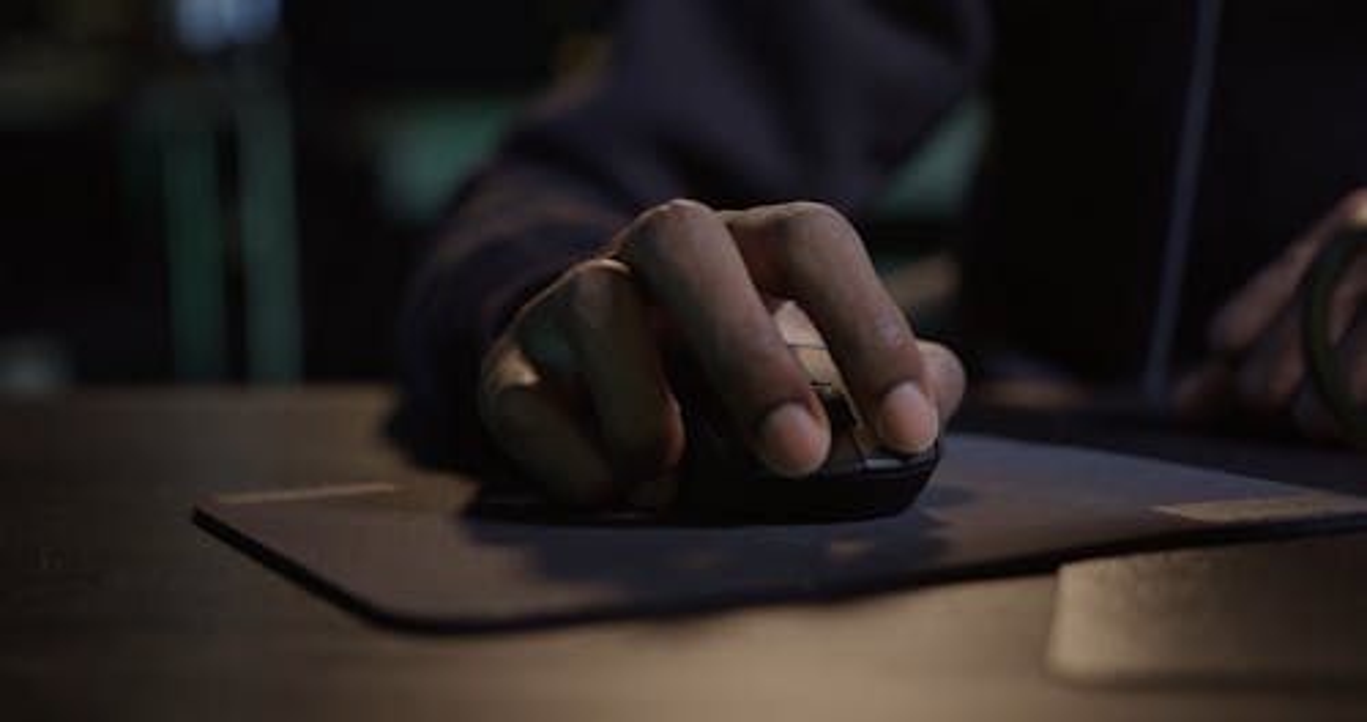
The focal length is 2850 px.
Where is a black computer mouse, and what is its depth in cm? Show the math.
Position in the image: (783, 496)
Opposite edges: (687, 447), (928, 477)
Apparent size = sqrt((928 - 687)**2 + (477 - 447)**2) = 243 px
Physical size ~ 6.0 cm
Distance from the camera = focal length * physical size / apparent size = 2850 * 6.0 / 243 = 70.4 cm
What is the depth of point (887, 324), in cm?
70.6
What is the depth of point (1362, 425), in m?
0.79
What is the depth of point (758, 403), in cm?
69.1
